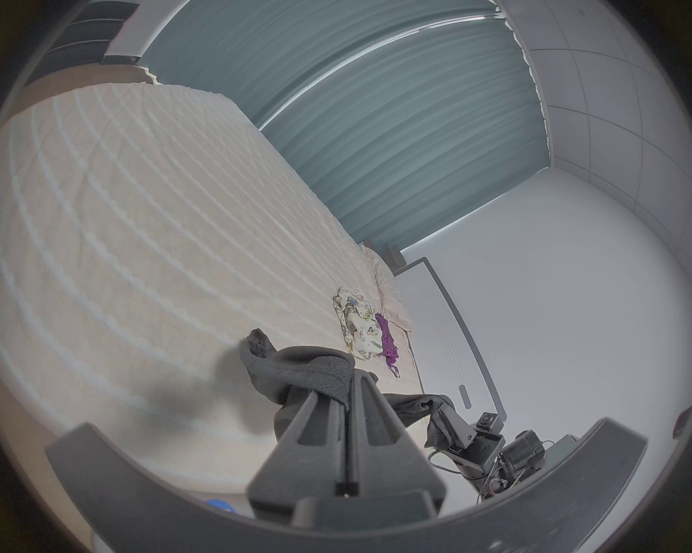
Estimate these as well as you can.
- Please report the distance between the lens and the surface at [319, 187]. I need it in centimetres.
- Approx. 154.4 centimetres.
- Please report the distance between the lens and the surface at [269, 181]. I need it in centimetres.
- Approx. 73.7 centimetres.
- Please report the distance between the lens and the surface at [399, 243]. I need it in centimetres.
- Approx. 202.5 centimetres.
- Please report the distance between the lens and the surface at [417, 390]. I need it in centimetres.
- Approx. 102.6 centimetres.
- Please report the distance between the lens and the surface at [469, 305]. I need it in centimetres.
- Approx. 122.9 centimetres.
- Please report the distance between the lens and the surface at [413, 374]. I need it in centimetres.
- Approx. 109.7 centimetres.
